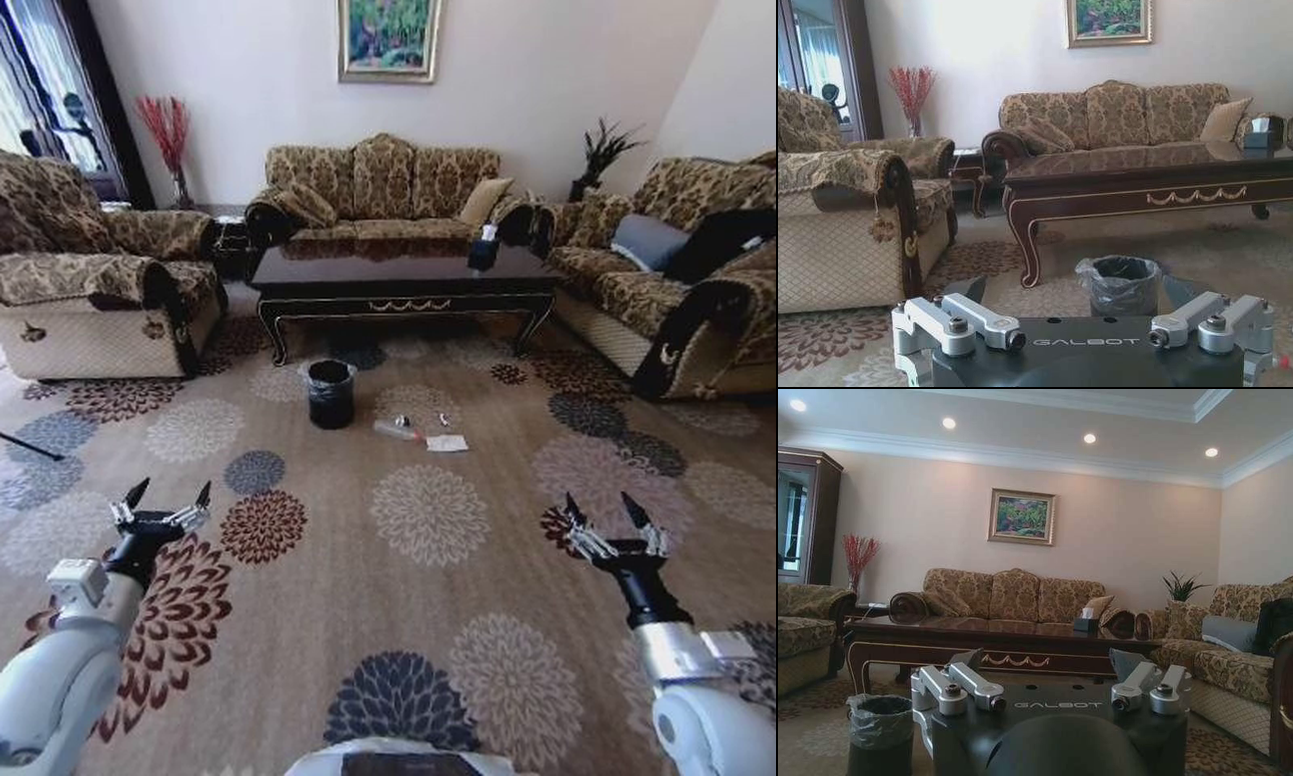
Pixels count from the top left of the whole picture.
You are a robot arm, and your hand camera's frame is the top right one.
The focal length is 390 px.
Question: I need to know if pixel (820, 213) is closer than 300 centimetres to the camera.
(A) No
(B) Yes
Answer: B

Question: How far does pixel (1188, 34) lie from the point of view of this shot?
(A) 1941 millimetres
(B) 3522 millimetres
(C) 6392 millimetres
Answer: B

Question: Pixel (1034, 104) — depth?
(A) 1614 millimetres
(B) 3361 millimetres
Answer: B

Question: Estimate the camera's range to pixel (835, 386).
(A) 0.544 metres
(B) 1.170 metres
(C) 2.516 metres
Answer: B

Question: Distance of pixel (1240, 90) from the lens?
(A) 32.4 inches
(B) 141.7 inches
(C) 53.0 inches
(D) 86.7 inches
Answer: B

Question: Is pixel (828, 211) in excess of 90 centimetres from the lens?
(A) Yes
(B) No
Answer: A

